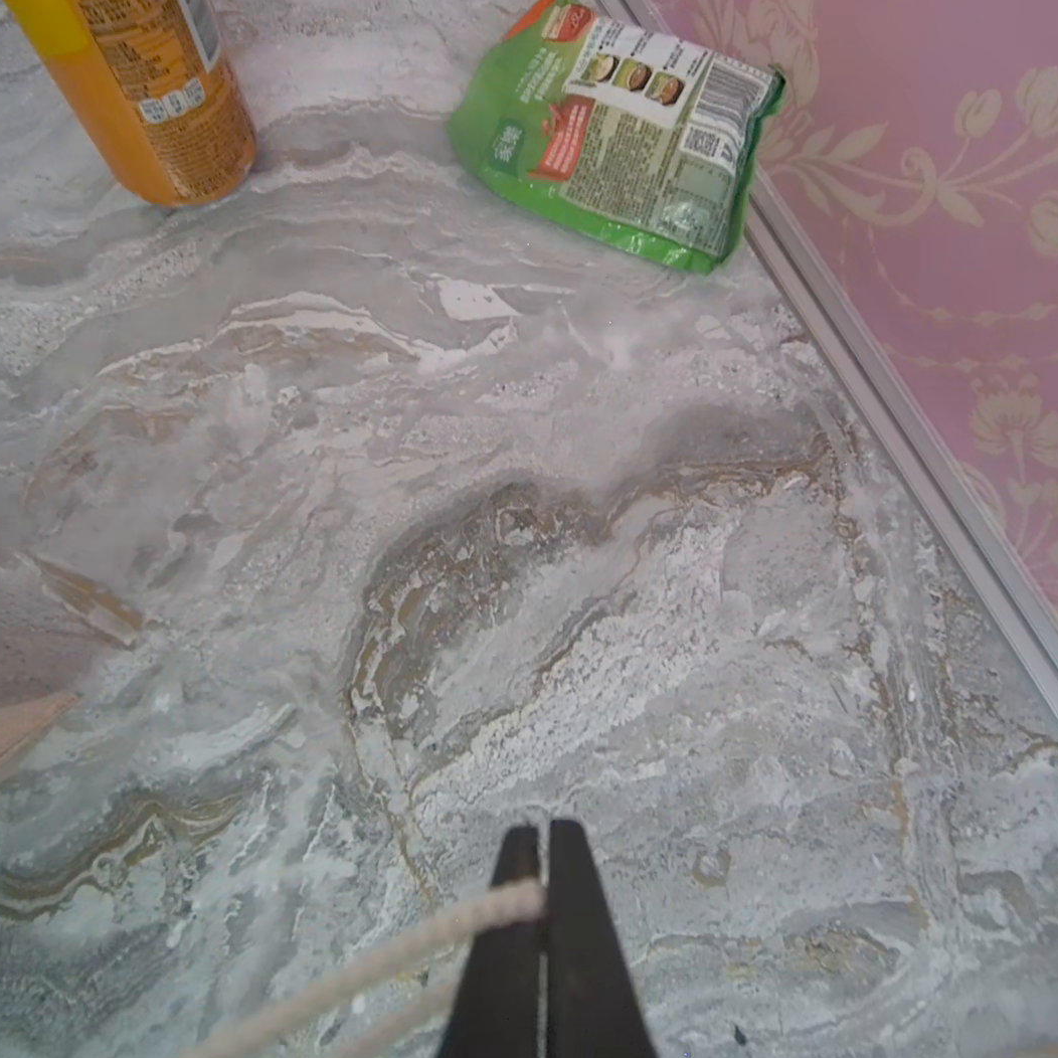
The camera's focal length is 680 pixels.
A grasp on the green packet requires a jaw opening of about 10 cm.
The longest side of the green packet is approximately 14 cm.
